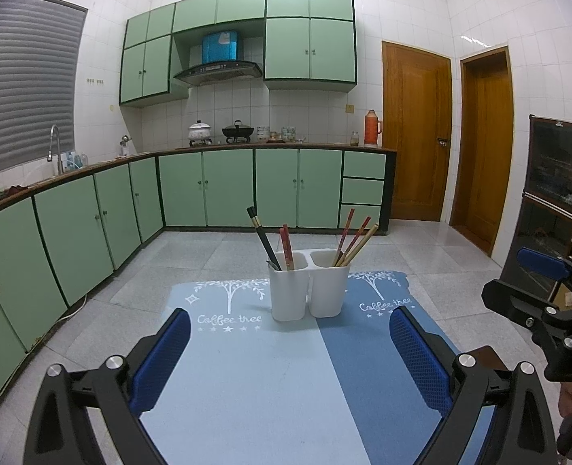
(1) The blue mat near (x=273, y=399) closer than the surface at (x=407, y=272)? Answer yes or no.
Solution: yes
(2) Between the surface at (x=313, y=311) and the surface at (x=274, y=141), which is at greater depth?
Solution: the surface at (x=274, y=141)
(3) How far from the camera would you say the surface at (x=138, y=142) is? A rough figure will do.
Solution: about 8 ft
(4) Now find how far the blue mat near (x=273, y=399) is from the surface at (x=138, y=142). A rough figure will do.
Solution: about 10 ft
